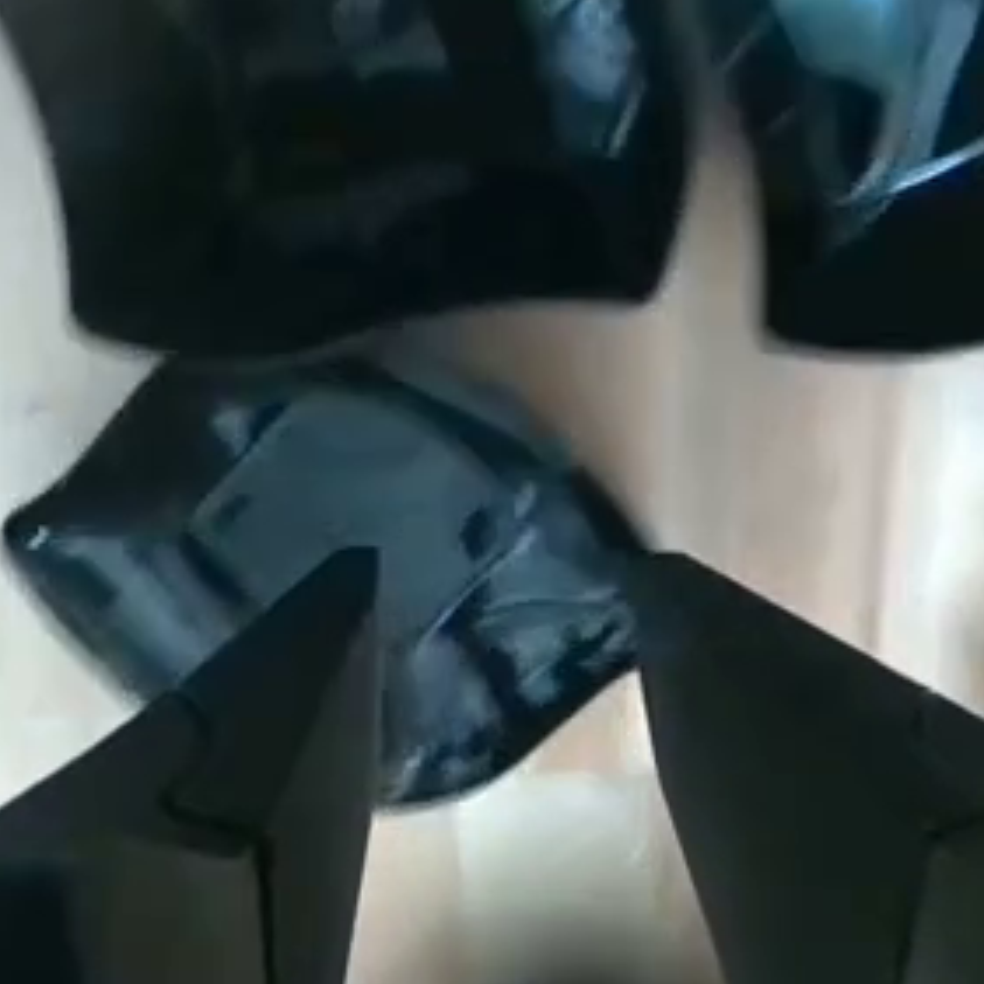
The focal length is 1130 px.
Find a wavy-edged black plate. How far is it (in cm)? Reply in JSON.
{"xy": [267, 467], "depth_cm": 18.0}
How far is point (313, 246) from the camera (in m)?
0.169
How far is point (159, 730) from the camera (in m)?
0.069
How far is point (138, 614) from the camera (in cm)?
18.7
